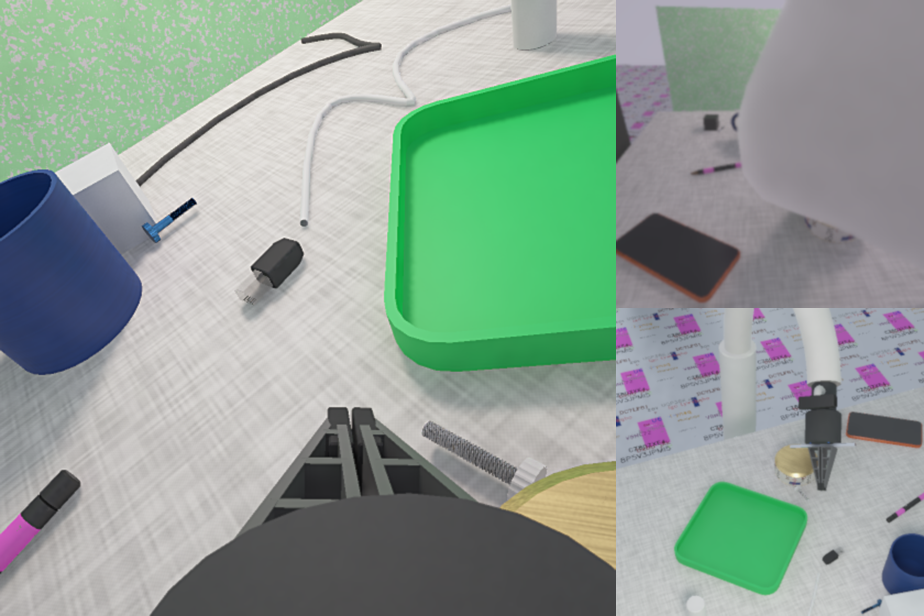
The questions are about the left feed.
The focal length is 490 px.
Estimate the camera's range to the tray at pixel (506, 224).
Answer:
approximately 22.2 centimeters
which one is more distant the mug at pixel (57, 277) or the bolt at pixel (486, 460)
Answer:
the mug
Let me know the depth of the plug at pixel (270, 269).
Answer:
approximately 24.4 centimeters
